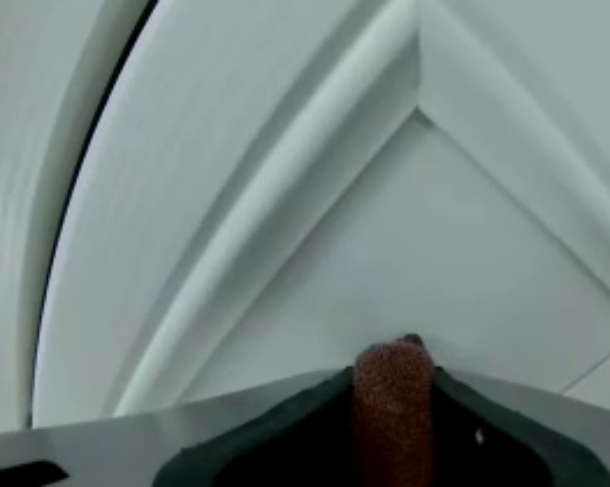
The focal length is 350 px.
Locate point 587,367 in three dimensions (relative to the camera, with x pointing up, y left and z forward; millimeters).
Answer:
(-49, -100, 100)

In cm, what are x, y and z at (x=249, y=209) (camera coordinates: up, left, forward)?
(0.6, 1.1, 6.8)

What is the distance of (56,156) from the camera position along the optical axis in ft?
0.222

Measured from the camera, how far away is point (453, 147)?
0.211 ft

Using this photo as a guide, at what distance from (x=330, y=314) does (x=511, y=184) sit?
0.055m

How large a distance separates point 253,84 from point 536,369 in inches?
4.77

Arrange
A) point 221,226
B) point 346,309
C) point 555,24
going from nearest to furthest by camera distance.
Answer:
point 555,24
point 221,226
point 346,309

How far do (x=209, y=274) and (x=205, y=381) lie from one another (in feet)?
0.158

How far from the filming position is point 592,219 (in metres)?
0.065

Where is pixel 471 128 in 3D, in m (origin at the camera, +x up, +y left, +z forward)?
(0.022, -0.031, 0.059)

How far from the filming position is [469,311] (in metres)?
0.089

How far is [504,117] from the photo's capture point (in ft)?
0.182

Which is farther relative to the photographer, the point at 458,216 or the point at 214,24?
the point at 458,216

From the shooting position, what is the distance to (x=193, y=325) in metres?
0.087

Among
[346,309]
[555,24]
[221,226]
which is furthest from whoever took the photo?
[346,309]

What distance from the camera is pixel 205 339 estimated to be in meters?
0.093

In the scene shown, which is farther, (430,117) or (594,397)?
(594,397)

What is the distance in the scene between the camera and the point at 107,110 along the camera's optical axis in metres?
0.059

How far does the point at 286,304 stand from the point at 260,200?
0.034 metres

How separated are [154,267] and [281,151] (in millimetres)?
38

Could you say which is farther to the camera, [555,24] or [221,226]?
[221,226]

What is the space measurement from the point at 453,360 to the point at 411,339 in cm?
2.0

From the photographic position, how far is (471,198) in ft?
0.230
